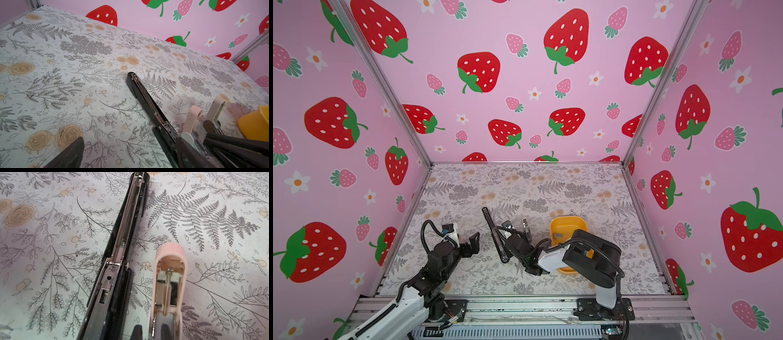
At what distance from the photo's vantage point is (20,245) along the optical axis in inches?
8.09

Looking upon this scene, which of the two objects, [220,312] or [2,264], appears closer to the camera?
[220,312]

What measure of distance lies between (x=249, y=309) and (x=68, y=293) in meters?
0.179

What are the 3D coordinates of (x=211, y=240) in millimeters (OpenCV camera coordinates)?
(95, -18, 181)

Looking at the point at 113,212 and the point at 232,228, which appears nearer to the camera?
the point at 232,228

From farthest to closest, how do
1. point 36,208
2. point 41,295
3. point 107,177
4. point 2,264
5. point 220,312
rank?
point 107,177
point 36,208
point 2,264
point 41,295
point 220,312

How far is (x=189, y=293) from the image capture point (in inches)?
6.06

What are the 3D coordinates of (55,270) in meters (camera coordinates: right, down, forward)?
(-0.085, 0.014, 0.184)

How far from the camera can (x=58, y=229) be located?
0.213m

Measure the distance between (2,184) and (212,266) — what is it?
0.343 m

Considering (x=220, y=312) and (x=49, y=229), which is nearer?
(x=220, y=312)

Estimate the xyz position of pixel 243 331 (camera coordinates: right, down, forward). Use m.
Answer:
(0.097, 0.063, 0.132)

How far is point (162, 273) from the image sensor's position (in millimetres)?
104

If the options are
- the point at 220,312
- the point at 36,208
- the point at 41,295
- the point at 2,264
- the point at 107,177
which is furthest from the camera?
the point at 107,177

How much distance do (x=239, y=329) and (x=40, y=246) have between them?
23.1 cm

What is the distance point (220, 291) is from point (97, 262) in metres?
0.135

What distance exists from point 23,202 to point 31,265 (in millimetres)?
115

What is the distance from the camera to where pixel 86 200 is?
0.237 meters

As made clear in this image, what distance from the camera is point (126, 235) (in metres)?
0.164

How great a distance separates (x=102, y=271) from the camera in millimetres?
145

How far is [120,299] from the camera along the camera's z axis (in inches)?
5.68

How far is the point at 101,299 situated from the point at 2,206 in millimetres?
220

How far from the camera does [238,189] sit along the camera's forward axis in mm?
221
